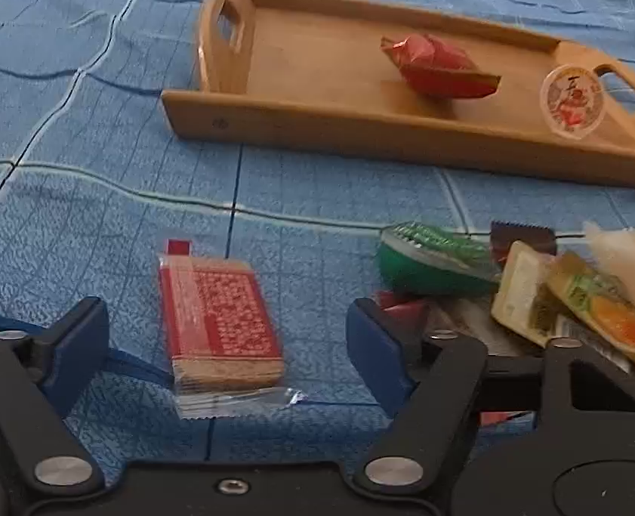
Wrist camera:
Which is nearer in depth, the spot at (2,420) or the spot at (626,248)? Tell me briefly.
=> The spot at (2,420) is nearer the lens.
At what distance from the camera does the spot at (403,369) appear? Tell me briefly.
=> I'd estimate 0.10 m.
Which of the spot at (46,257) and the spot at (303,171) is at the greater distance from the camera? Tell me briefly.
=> Probably the spot at (303,171).
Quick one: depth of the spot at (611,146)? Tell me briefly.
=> About 0.31 m from the camera.
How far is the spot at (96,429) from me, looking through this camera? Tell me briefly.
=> Roughly 0.15 m from the viewpoint.
